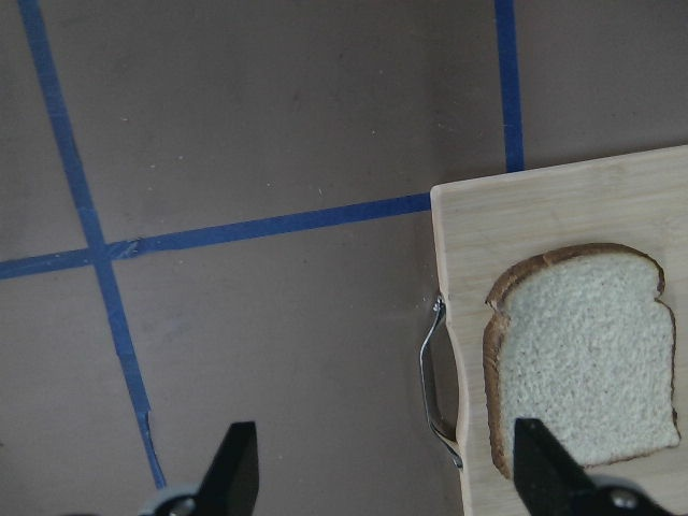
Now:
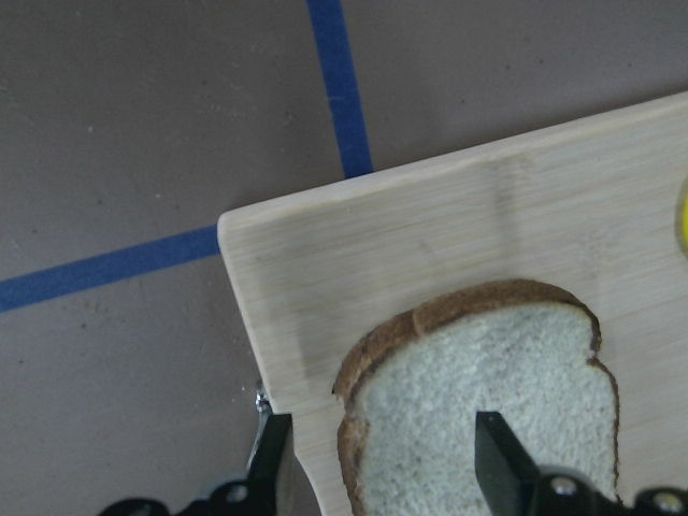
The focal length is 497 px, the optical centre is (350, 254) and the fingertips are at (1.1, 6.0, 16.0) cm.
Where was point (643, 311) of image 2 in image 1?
out of view
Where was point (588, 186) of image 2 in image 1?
[661, 188]
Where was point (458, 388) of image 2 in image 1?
[568, 305]
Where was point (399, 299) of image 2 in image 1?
[535, 246]
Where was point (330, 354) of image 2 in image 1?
[488, 276]
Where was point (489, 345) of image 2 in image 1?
[590, 279]
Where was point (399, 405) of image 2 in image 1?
[529, 311]
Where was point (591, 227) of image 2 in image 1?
[662, 215]
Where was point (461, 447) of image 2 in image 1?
[565, 348]
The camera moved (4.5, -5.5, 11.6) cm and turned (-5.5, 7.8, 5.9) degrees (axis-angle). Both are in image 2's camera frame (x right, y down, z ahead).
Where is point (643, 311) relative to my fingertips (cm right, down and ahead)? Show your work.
In image 1: out of view, so can't triangulate
Estimated depth ≈ 18.9 cm
Right of the camera = (x − centre x) × depth / focal length = (643 − 350) × 18.9 / 497 = 11.1 cm
Down from the camera = (y − centre y) × depth / focal length = (311 − 254) × 18.9 / 497 = 2.2 cm
From the fingertips = (right, down, depth) − fingertips = (11.1, 2.2, 18.9) − (1.1, 6.0, 16.0) = (10.0, -3.8, 2.9) cm
If I closed now, would that point be between the fingertips? no
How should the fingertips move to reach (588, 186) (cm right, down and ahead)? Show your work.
In image 1: (661, 188)
Lens distortion: small
Corrected for the turn = (661, 188) rotated by (5.5, -7.8, -5.9) degrees = (569, 118)
Parallax in y = 118 − 186 = -68 px
Pixels from centre = 118 − 254 = -136 px
Depth = (focal length × move down − pixels from centre × move ahead) / parallax = (497 × (-5.5) − (-136) × 11.6) / (-68) = (-2733.5 − (-1577.6)) / (-68) = -1155.9 / (-68) = 17.0 cm
Right of the camera = (x − centre x) × depth / focal length = (588 − 350) × 17.0 / 497 = 8.1 cm
Down from the camera = (y − centre y) × depth / focal length = (186 − 254) × 17.0 / 497 = -2.3 cm
From the fingertips = (right, down, depth) − fingertips = (8.1, -2.3, 17.0) − (1.1, 6.0, 16.0) = (7.0, -8.3, 1.0) cm
If I closed now, would that point be between the fingertips? no
